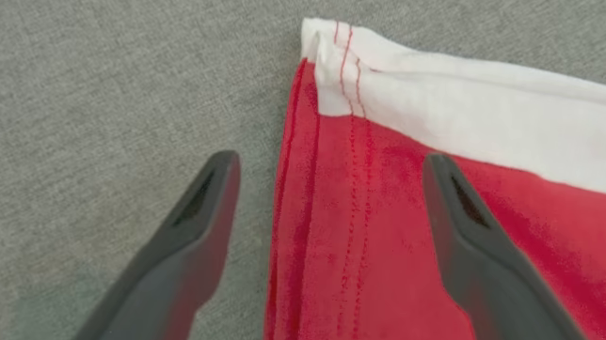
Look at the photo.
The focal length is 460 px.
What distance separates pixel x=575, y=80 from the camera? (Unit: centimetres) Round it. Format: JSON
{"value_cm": 17}
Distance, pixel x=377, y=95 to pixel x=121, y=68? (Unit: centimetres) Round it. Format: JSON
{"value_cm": 9}
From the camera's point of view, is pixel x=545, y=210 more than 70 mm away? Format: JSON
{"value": true}
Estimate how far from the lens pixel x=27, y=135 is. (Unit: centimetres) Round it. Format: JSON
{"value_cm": 15}
